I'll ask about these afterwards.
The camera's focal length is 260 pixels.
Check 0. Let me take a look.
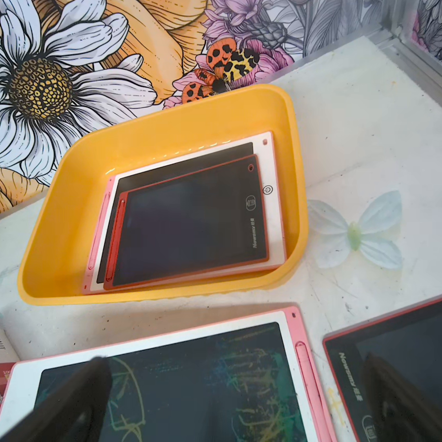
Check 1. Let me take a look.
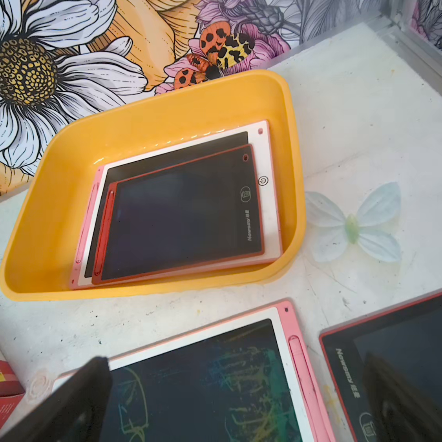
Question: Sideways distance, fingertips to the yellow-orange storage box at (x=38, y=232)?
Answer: Left 26.7 cm

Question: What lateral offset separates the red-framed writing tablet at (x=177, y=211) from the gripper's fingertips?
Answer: Left 8.1 cm

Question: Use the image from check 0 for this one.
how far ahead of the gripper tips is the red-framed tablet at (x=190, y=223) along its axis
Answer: About 25.0 cm

